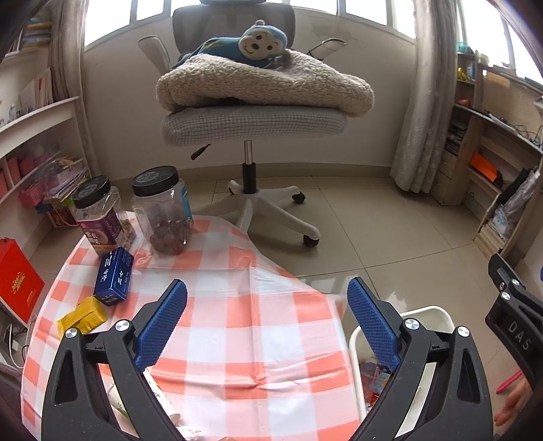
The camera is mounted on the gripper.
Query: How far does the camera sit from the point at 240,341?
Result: 26.7 cm
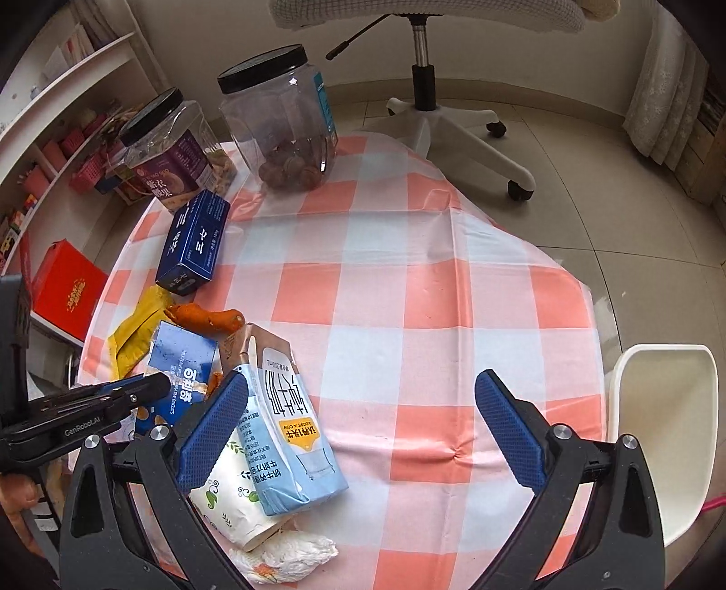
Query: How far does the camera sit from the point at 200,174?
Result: 27.8 cm
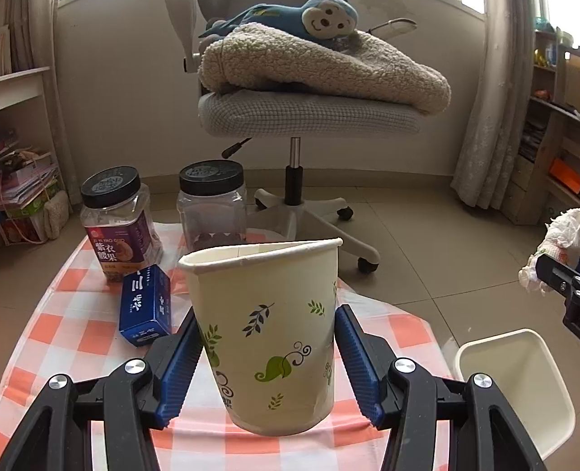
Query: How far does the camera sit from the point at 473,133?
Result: 109.8 cm
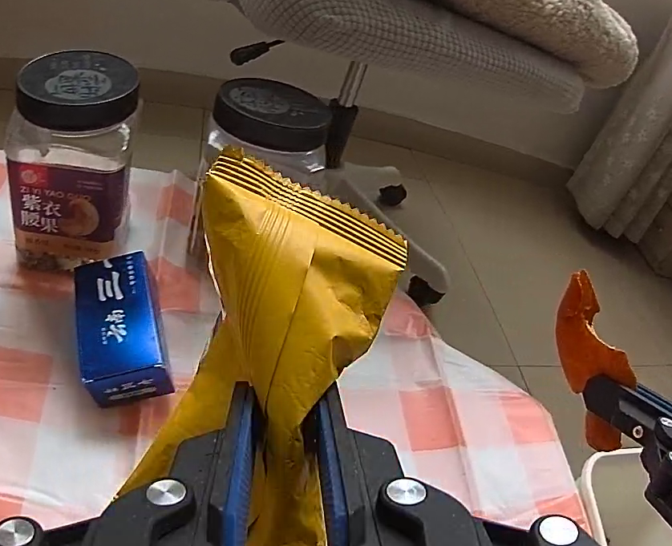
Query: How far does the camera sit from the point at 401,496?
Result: 7.3 cm
